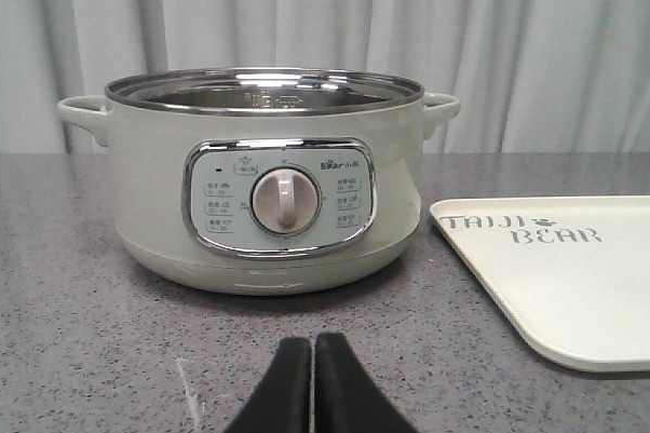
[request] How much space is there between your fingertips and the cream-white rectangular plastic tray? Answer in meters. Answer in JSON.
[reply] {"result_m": 0.363}
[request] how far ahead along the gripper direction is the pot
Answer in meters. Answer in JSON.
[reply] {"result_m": 0.199}
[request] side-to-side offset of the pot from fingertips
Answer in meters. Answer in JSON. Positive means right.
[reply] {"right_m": -0.022}
